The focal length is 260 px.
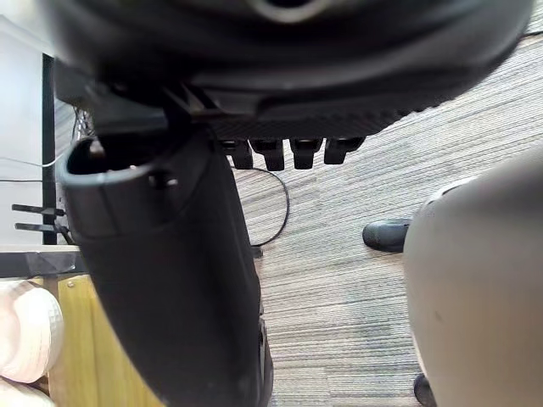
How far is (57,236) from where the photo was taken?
0.98 metres

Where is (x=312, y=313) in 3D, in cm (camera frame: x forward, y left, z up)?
(60.2, -8.6, -24.9)

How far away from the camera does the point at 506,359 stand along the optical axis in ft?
0.33

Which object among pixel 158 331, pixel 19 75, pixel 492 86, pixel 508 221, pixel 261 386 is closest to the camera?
pixel 158 331

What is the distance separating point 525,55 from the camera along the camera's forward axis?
48.8cm

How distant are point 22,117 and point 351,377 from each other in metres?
1.49

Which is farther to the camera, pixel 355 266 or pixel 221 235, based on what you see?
pixel 355 266

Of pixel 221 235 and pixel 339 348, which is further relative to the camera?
pixel 339 348

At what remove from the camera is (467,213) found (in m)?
0.14

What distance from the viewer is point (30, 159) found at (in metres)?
1.02

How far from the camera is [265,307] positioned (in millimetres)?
653

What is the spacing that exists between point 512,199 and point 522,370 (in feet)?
0.24

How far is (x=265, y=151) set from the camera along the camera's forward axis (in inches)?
3.93

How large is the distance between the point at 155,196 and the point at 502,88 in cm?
69.4

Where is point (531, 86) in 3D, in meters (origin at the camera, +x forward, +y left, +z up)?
(0.480, -0.493, 0.233)

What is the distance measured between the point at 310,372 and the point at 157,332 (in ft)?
2.13

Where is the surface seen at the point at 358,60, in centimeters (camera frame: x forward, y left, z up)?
(4.4, -1.4, 2.5)

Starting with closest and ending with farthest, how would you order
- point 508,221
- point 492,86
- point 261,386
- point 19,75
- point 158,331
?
point 158,331
point 261,386
point 508,221
point 492,86
point 19,75

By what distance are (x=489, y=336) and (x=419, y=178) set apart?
0.49 meters

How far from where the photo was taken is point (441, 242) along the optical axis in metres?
0.14

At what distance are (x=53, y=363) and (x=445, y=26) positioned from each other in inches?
13.09

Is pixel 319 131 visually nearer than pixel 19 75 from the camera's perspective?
Yes

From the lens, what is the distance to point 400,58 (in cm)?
4.3
